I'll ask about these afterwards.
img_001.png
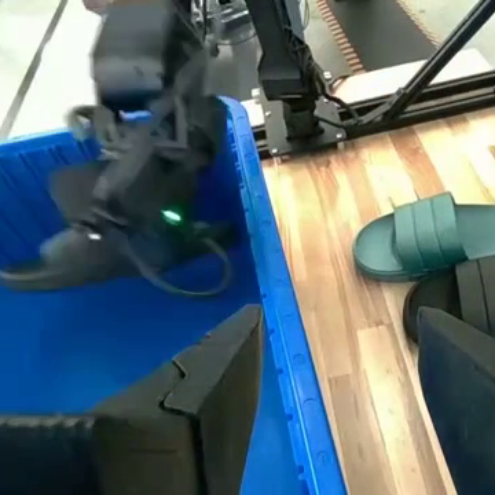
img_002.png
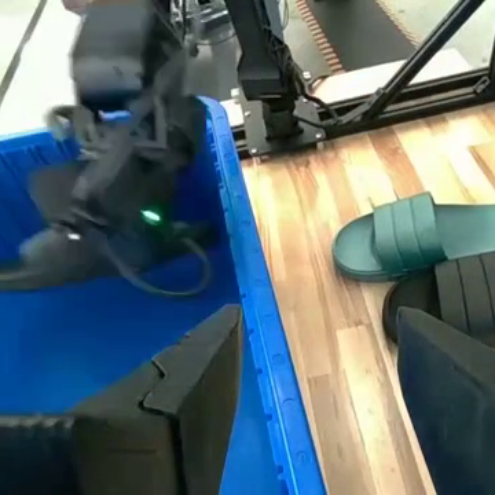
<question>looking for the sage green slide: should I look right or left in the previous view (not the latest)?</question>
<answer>right</answer>
